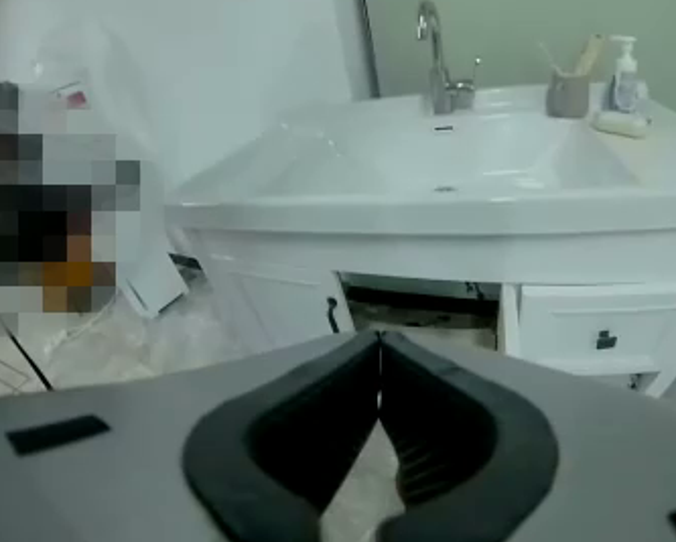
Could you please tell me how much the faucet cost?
I can't tell its price from the photo.

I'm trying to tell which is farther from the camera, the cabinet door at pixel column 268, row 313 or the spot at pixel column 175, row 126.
The spot at pixel column 175, row 126

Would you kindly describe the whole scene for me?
A white washbasin with a chrome faucet sits on a white cabinet, with a cup and a pump bottle on the right side of its top. A dark gripper is in the foreground, and part of the left side of the picture is pixelated.

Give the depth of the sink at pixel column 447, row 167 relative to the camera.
642 mm

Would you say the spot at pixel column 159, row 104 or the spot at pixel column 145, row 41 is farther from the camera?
The spot at pixel column 159, row 104

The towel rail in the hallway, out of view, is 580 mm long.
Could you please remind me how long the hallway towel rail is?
580 mm

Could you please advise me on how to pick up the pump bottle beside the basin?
Grip it gently around its body and keep it upright, without pressing down on the pump.

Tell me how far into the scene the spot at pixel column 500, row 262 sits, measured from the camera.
372 mm

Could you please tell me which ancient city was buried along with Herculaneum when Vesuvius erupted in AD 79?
Pompeii

